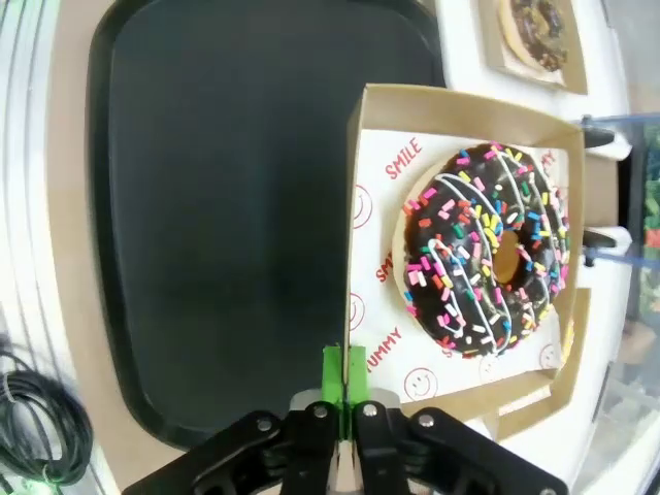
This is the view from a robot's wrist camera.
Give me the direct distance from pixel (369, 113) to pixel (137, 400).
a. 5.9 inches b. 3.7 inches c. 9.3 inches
c
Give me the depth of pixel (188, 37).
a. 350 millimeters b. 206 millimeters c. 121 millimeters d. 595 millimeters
b
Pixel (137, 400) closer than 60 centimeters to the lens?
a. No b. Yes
b
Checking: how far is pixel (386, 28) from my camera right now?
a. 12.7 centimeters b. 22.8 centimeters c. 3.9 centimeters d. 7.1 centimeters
b
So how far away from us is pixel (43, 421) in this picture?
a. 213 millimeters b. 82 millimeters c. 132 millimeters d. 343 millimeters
a
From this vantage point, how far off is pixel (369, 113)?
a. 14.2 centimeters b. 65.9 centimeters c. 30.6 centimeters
a
